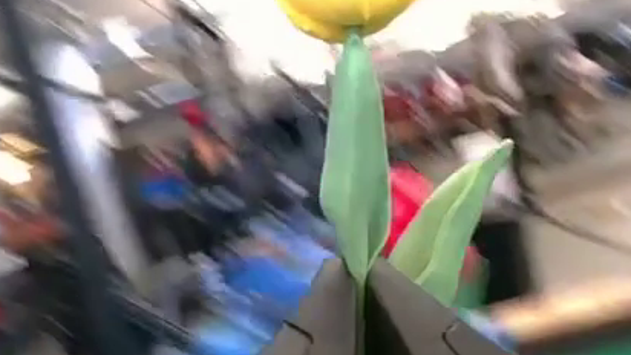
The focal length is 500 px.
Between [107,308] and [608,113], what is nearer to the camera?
[107,308]

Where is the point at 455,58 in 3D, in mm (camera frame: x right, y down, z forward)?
(1143, -968, 4142)

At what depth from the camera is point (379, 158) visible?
0.328 ft

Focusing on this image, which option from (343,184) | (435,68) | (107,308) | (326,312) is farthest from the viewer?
(435,68)

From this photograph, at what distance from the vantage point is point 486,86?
4172mm

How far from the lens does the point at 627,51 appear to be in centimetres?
415.8

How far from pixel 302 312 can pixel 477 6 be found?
14.024 feet

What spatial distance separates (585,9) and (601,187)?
57.24 inches

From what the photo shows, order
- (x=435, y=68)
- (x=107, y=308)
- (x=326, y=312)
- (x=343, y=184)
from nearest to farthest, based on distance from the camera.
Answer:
(x=326, y=312) < (x=343, y=184) < (x=107, y=308) < (x=435, y=68)

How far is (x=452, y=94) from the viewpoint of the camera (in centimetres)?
413.1

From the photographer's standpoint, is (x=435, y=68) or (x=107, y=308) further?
(x=435, y=68)

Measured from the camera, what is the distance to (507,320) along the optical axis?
767mm

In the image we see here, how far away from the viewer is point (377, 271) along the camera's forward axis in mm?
95

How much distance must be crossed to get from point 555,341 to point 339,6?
0.714m

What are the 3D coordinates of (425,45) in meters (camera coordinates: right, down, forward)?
(0.857, -1.038, 3.976)

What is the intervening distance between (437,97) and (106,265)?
12.362 ft

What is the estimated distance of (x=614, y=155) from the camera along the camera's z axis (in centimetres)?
424.5

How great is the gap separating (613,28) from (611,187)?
4.242ft

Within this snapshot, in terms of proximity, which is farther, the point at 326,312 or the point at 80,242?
the point at 80,242

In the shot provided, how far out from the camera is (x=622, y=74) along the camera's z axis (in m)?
4.200

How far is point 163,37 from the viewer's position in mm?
3426

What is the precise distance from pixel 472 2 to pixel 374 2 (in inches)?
166.48

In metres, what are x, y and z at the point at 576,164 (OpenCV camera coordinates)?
(2.200, -0.106, 4.242)
